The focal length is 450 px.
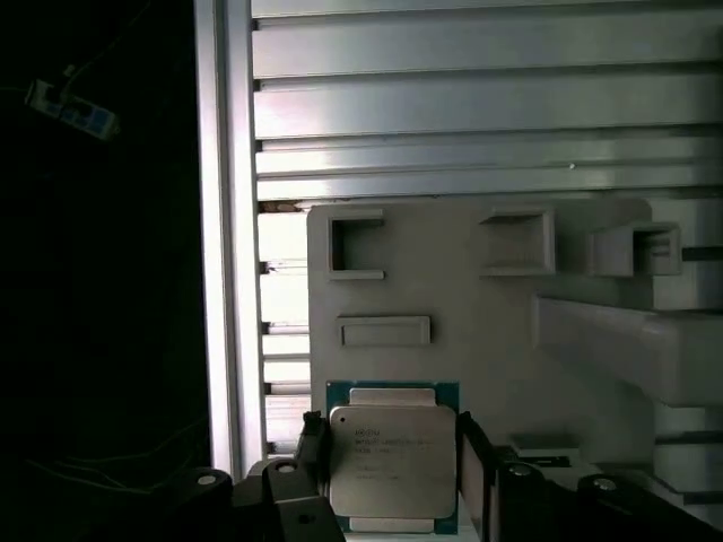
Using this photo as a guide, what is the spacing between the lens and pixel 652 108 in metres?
0.282

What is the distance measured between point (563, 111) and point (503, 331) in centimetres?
14.6

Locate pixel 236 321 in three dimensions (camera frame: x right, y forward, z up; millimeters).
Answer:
(-81, 297, -28)

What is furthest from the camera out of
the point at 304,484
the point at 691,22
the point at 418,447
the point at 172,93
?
the point at 172,93

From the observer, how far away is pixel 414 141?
28.9 cm

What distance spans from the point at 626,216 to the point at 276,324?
0.773 feet

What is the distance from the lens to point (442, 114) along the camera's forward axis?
0.287 metres

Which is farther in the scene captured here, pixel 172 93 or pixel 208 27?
pixel 172 93

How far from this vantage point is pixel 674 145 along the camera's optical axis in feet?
0.927

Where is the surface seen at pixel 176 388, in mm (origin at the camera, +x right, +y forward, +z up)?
(-465, 1135, -279)

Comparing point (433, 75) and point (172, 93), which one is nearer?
point (433, 75)

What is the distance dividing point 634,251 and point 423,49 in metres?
0.183

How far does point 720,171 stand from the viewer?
0.282 metres

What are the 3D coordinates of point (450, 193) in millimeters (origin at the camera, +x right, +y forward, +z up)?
(59, 288, 55)

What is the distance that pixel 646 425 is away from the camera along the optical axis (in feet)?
0.923

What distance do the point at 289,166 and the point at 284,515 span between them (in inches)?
9.36

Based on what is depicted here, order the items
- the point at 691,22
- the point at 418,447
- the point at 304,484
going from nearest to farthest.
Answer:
the point at 304,484 < the point at 418,447 < the point at 691,22

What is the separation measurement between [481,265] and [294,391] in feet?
0.480

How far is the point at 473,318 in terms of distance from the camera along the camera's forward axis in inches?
11.14

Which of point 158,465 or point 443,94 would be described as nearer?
point 443,94

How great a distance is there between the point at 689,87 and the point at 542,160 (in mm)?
102

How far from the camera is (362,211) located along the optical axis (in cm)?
24.6

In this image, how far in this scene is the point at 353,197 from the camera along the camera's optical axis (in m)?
0.291
